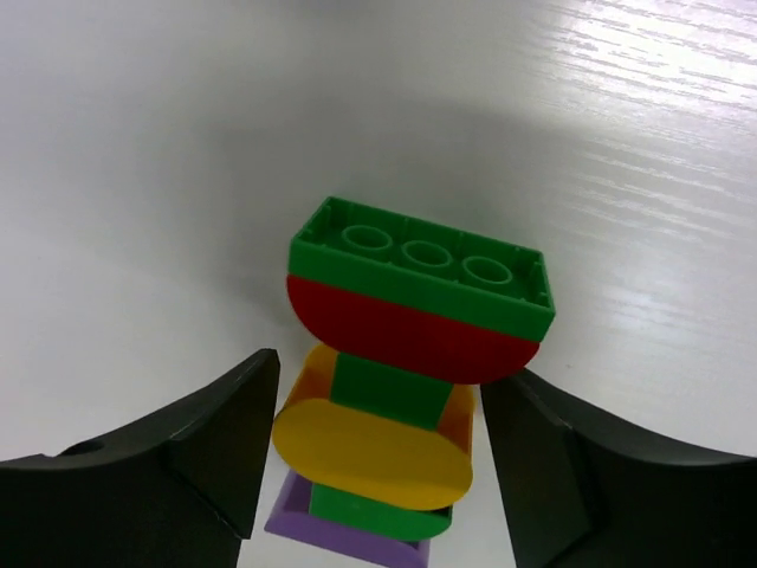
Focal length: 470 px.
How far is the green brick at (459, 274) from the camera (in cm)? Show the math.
Real span ~ 5.5 cm
Edges: (300, 231), (551, 300)
Span in the image = sqrt((551 - 300)**2 + (300 - 231)**2) = 260 px
Depth = focal length * real span / span in the image = 470 * 5.5 / 260 = 9.9 cm
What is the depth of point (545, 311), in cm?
9.4
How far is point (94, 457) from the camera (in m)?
0.065
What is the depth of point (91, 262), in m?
0.161
